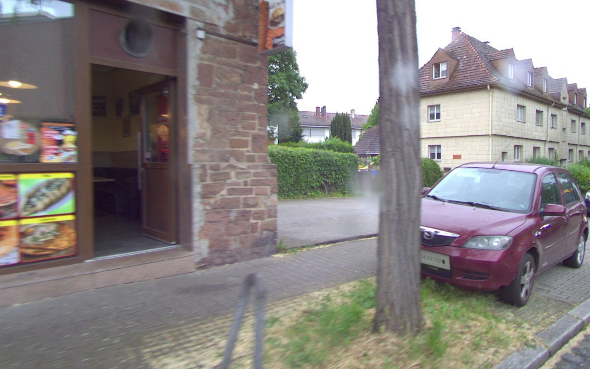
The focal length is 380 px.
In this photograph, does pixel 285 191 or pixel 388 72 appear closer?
pixel 388 72

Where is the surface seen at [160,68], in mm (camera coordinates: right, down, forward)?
(-1658, -1389, 4750)

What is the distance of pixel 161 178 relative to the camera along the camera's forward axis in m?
5.35

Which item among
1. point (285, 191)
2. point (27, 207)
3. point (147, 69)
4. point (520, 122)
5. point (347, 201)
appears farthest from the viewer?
point (520, 122)

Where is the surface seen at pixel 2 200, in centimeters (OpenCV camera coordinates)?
(-285, 15, 388)

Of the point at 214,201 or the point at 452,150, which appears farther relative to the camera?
the point at 452,150

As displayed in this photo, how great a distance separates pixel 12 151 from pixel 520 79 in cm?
3045

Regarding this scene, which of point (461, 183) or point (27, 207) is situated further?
point (461, 183)

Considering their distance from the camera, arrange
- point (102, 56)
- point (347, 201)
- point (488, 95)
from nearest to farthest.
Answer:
point (102, 56) → point (347, 201) → point (488, 95)

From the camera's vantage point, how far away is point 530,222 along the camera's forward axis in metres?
3.99

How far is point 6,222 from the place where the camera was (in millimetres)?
3914

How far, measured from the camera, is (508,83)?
2190cm

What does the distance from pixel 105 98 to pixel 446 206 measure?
8.82 m

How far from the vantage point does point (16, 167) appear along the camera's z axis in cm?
390

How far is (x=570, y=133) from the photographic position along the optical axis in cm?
3165

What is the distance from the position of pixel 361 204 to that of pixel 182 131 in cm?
973

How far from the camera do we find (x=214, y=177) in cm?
491

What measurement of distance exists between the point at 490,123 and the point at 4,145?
933 inches

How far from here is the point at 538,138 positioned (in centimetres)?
2698

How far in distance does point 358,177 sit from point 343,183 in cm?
124

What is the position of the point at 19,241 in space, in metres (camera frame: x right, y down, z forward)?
(-2.73, 0.54, 3.95)

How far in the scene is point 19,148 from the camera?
3930mm

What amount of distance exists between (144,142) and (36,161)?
5.61 ft
